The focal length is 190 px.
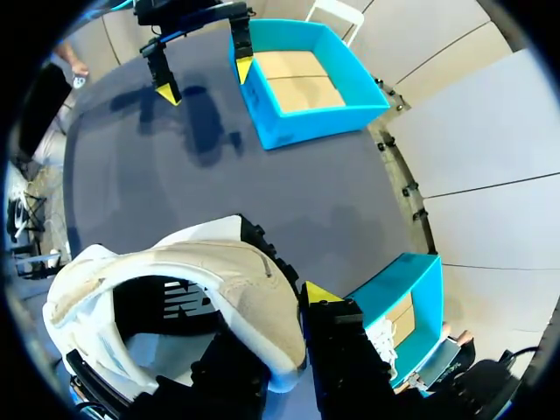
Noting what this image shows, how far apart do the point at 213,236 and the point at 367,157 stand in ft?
1.615

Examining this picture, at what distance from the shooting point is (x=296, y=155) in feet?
1.375

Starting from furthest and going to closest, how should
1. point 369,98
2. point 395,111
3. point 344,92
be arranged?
point 395,111
point 344,92
point 369,98

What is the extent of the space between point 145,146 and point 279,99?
360 mm

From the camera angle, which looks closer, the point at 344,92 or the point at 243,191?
the point at 243,191

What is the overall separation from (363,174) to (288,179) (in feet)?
0.715

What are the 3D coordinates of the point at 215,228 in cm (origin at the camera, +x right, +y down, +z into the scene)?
(-5.3, 0.9, 12.0)

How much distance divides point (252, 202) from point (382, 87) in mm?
2315

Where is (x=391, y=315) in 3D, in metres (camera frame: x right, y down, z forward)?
(0.322, 0.325, 0.470)

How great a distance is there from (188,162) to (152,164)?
94 mm

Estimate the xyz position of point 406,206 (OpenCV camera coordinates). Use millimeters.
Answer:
(1118, -90, 1557)

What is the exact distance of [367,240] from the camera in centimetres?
46.2

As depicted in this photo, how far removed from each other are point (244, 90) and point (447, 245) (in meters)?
2.105

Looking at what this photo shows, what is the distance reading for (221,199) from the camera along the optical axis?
0.364 metres

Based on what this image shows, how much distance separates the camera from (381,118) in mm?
1567

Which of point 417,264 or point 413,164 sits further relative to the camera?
point 413,164

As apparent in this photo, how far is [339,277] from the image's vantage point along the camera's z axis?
0.428 m

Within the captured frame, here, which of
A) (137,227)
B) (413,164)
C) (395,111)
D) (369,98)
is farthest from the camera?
(395,111)

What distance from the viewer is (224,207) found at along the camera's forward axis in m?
0.364

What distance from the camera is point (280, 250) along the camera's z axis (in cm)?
39.1

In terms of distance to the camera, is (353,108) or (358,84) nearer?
(353,108)

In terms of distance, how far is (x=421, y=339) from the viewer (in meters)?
0.439

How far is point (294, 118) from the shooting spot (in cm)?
28.5
